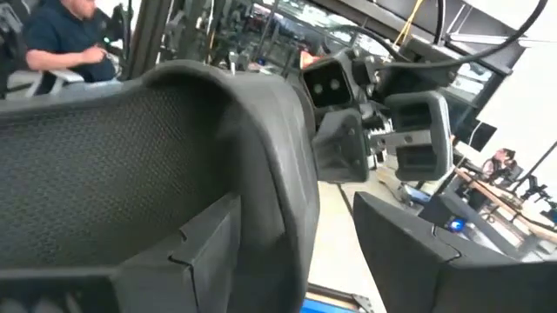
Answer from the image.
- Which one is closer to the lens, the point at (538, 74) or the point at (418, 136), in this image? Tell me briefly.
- That would be the point at (418, 136).
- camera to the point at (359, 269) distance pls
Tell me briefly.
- The camera is 8.1 feet from the point at (359, 269).
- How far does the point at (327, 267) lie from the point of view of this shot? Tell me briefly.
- Approximately 7.7 feet.
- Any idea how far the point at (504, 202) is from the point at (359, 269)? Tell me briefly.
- About 6.4 feet, straight-line.
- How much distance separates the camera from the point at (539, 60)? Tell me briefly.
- Roughly 12.0 feet from the viewpoint.
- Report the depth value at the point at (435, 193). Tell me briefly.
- Its depth is about 12.4 feet.
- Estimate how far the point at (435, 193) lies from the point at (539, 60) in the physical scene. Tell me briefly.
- About 7.1 feet.
